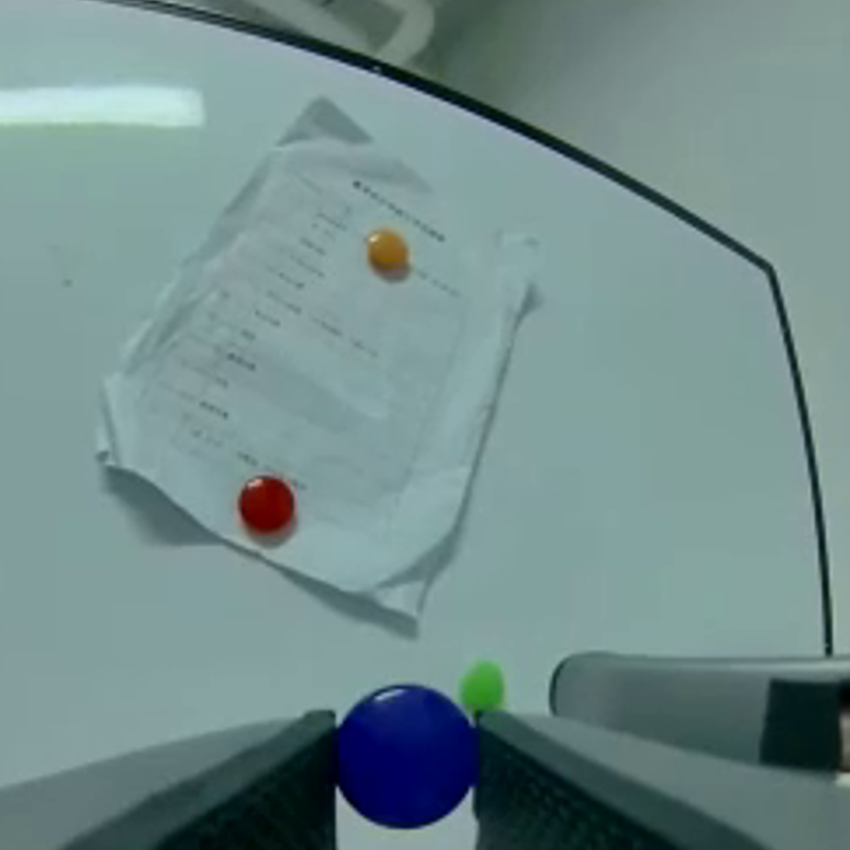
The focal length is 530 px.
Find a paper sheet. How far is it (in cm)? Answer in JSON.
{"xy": [306, 369], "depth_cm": 30.1}
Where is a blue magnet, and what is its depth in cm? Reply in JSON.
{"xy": [407, 760], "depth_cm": 11.0}
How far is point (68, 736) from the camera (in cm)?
20.7
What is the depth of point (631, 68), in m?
1.12
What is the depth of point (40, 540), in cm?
22.5
